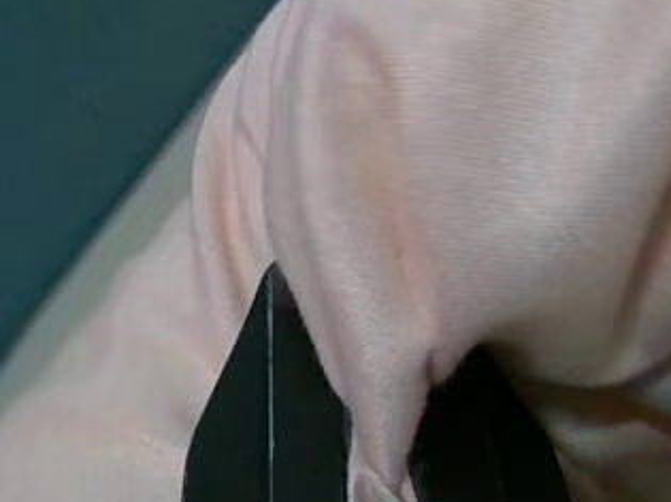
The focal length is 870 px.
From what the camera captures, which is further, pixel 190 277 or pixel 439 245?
pixel 190 277

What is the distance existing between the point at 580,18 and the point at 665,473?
0.05 meters

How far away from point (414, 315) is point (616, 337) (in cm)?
1.7

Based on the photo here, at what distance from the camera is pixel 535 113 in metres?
0.07

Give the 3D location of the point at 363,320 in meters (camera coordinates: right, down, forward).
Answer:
(0.002, 0.006, 0.073)

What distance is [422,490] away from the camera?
70 millimetres

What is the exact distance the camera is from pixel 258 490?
0.230 feet

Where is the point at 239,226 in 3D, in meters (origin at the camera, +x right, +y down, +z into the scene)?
(-0.015, -0.004, 0.129)

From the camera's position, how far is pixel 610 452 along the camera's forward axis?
0.09 m

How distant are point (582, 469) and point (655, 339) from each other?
2.2cm

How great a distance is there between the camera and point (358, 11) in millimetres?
82

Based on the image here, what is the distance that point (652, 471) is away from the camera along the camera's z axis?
92 mm

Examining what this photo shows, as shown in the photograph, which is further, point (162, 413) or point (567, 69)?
point (162, 413)

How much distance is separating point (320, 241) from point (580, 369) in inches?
1.00

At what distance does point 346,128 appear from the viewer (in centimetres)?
7.8

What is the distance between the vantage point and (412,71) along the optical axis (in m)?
0.07

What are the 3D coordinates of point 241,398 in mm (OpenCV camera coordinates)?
(-8, 13, 77)

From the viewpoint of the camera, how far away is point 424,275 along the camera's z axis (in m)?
0.07

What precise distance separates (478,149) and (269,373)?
0.03 meters
